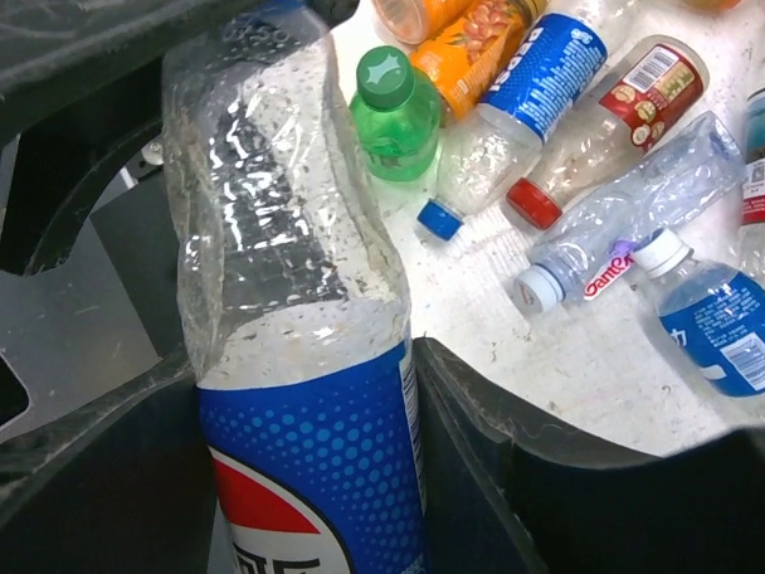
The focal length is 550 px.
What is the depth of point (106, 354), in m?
0.482
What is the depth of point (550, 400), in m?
0.416
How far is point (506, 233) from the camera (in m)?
0.426
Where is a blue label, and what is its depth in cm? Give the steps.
Location: (561, 57)
Edge pixels: (516, 118), (583, 25)
Apparent size = √((583 - 516)² + (118 - 25)²) = 115 px
Real size ≈ 7.5 cm
Depth = focal length × real size / apparent size = 550 × 7.5 / 115 = 35.9 cm
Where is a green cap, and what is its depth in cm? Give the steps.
Location: (383, 72)
Edge pixels: (385, 45), (385, 108)
Apparent size = 108 - 45 = 63 px
Real size ≈ 3.2 cm
Depth = focal length × real size / apparent size = 550 × 3.2 / 63 = 27.9 cm
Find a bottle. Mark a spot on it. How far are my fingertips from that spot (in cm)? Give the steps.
Where the fingertips would meet: pixel (318, 341), depth ≈ 14.9 cm
Bottle: pixel (634, 105), depth ≈ 36.3 cm
Forward = object depth - fingertip depth = 36.3 - 14.9 = 21.4 cm
Right of the fingertips ≈ 20.8 cm
Down from the fingertips ≈ -13.1 cm
Distance = √(forward² + right² + down²) = √(21.4² + 20.8² + (-13.1)²) = 32.6 cm
